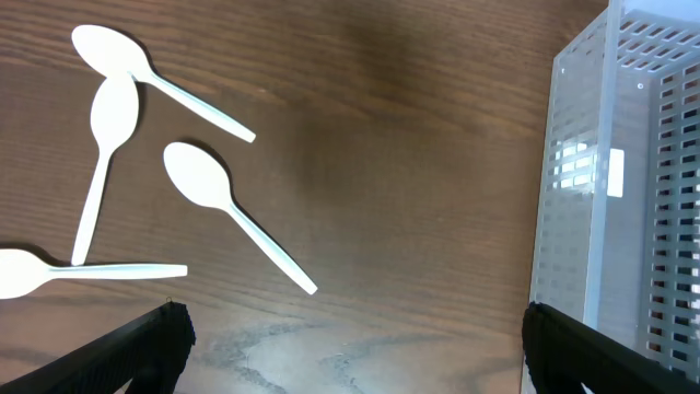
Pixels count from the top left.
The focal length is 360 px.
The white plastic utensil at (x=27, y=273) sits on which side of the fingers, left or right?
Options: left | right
left

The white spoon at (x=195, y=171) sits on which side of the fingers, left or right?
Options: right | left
left

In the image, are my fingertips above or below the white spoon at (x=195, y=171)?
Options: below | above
below

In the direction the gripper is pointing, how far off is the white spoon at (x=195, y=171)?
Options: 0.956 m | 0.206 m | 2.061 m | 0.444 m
0.206 m

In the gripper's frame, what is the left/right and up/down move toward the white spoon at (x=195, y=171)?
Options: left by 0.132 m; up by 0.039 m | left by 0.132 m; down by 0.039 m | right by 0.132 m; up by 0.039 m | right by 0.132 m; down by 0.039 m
left by 0.132 m; down by 0.039 m

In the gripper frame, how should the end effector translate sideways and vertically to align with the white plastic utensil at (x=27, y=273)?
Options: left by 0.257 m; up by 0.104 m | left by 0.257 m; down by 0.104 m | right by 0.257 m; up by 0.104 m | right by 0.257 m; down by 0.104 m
left by 0.257 m; down by 0.104 m

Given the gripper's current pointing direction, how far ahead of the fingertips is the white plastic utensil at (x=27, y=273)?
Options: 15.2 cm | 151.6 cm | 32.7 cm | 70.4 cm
15.2 cm

